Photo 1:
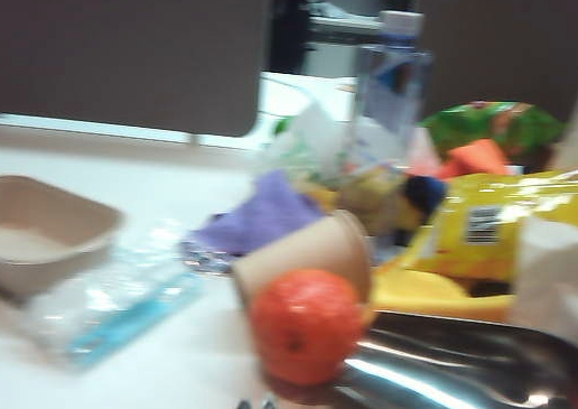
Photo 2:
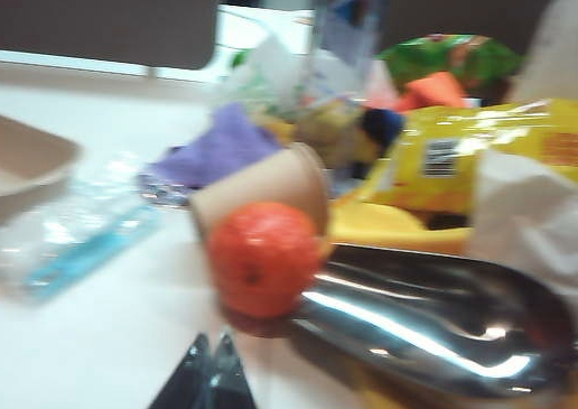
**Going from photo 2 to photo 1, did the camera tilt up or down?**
up

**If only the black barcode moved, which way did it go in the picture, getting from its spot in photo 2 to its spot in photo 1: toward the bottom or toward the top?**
toward the bottom

